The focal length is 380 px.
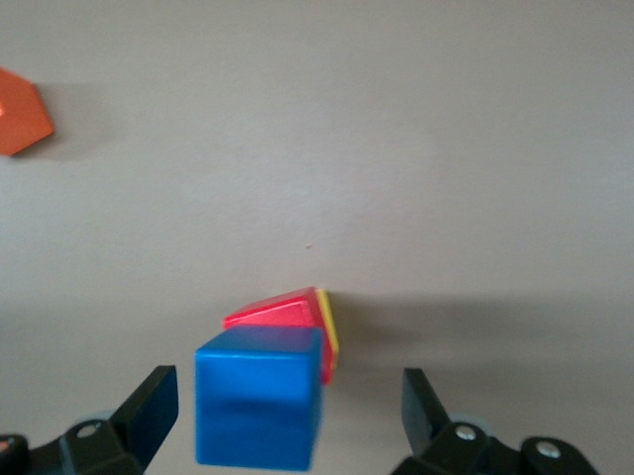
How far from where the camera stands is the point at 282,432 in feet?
0.461

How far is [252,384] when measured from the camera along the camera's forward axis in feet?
0.463

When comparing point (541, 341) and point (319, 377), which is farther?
point (541, 341)

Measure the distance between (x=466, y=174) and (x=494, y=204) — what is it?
31 mm

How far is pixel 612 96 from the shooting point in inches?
10.97

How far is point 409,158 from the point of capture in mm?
294

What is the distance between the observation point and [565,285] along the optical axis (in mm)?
283

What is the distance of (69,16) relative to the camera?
32.3cm

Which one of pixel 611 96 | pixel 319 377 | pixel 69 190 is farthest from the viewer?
pixel 69 190

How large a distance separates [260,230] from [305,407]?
0.607 ft

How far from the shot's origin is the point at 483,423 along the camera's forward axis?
0.289 metres

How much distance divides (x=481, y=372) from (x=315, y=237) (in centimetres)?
16.4

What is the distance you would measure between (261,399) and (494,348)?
214mm

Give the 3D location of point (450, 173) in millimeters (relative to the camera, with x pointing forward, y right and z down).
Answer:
(291, 99, -50)

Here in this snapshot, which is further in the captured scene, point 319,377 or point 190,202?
point 190,202

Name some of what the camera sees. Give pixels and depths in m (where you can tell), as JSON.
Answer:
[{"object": "red cube", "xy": [281, 311], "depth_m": 0.203}, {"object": "yellow cube", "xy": [330, 332]}, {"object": "blue cube", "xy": [260, 395], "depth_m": 0.141}]

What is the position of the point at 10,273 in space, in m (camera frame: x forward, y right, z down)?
(0.330, -0.269, 0.030)

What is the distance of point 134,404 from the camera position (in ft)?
0.395
